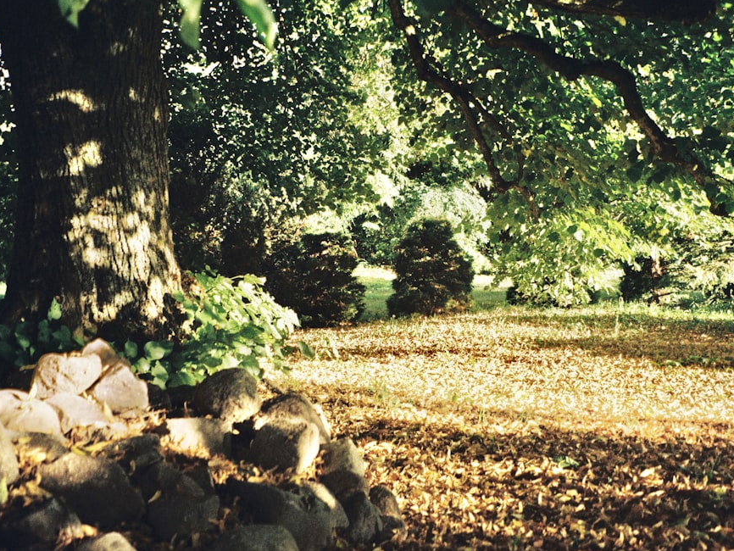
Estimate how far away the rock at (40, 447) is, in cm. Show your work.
Endpoints: (15, 446), (67, 448)
Actual span ≈ 20.8 cm
Apparent span = √((67 - 15)² + (448 - 446)²) = 52 px
Focal length ≈ 660 px
Depth = focal length · actual span / apparent span = 660 · 20.8 / 52 = 264.0 cm
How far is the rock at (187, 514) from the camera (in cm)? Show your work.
Endpoints: (147, 520), (219, 507)
Actual span ≈ 29.0 cm
Apparent span = √((219 - 147)² + (520 - 507)²) = 73 px
Depth = focal length · actual span / apparent span = 660 · 29.0 / 73 = 262.2 cm
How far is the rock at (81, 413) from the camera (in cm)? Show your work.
Endpoints: (45, 400), (110, 421)
Actual span ≈ 31.9 cm
Apparent span = √((110 - 45)² + (421 - 400)²) = 68 px
Depth = focal length · actual span / apparent span = 660 · 31.9 / 68 = 309.6 cm
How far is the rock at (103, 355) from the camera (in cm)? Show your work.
Endpoints: (89, 341), (128, 367)
Actual span ≈ 24.4 cm
Apparent span = √((128 - 89)² + (367 - 341)²) = 47 px
Depth = focal length · actual span / apparent span = 660 · 24.4 / 47 = 342.6 cm
